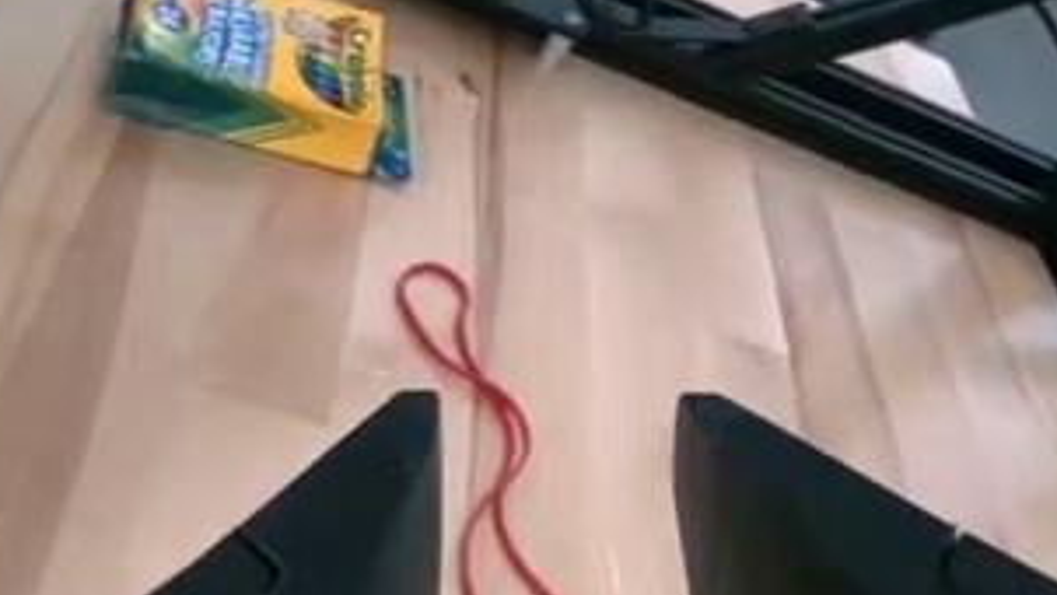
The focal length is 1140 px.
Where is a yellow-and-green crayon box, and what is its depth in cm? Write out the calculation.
Pixel: (246, 54)
Endpoints: (124, 26), (381, 92)
Size in pixels = √((381 - 124)² + (92 - 26)²) = 265 px
Actual size ≈ 9.7 cm
Depth = focal length · actual size / size in pixels = 1140 · 9.7 / 265 = 41.7 cm
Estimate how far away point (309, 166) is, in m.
0.426
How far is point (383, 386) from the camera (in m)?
0.367
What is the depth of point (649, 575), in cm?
35.8
